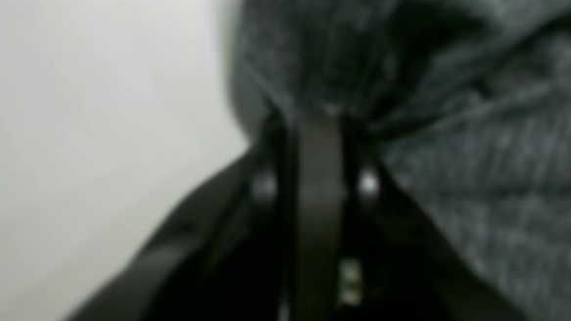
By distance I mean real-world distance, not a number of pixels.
distance pixel (569,282) to pixel (413,175) ... 4.7 cm.
measured depth of pixel (492,226) ... 11.7 cm.
camera depth of pixel (413,175) ... 11.4 cm.
pixel (80,81) observed depth ... 11.0 cm.
pixel (52,111) depth value ... 11.0 cm.
3D dist pixel (80,81) to pixel (238,18) ... 3.5 cm.
